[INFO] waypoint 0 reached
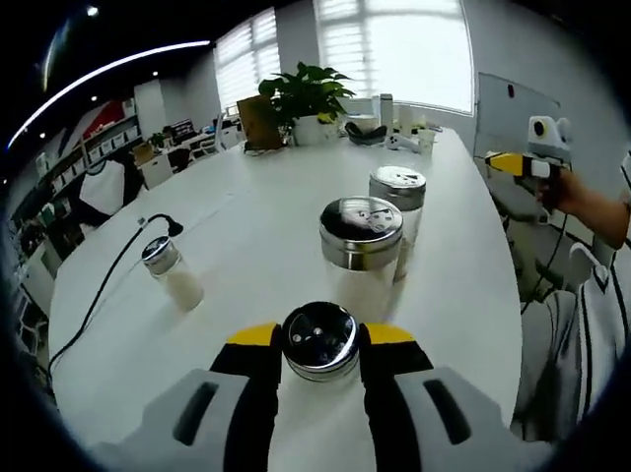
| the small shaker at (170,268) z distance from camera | 17.8 cm |
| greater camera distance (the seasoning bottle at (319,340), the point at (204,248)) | the point at (204,248) |
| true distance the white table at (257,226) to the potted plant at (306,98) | 61.1 cm |
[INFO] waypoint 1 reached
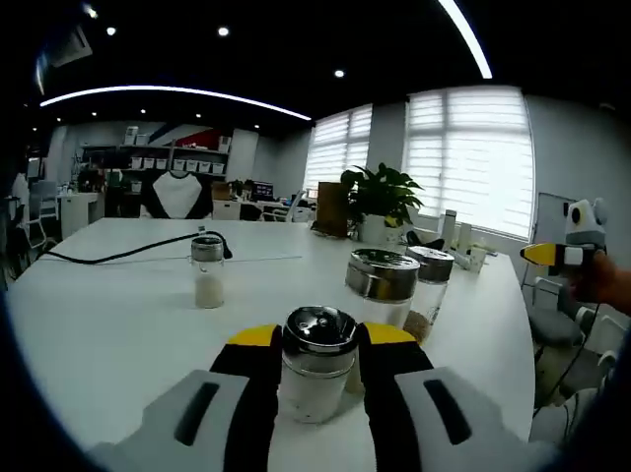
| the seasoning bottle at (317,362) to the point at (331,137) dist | 409.9 cm |
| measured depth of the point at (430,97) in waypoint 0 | 156.0 cm |
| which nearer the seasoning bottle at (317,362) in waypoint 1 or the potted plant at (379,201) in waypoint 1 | the seasoning bottle |
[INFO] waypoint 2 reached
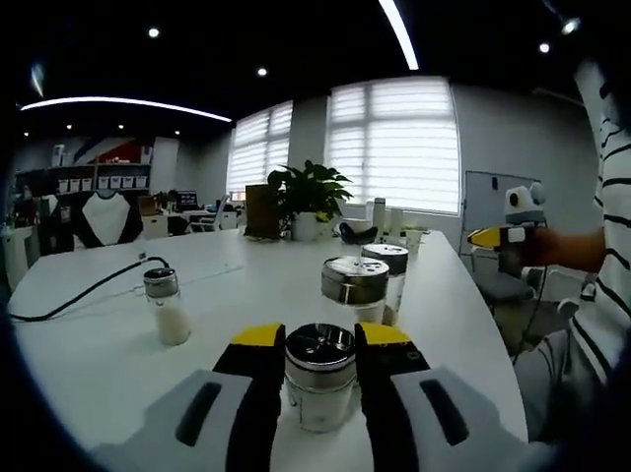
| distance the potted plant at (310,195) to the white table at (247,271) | 50.1 cm |
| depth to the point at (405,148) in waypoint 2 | 212.5 cm |
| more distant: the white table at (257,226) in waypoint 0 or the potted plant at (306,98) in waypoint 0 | the potted plant |
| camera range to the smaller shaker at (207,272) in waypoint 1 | 22.6 cm |
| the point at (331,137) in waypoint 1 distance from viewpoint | 371.1 cm |
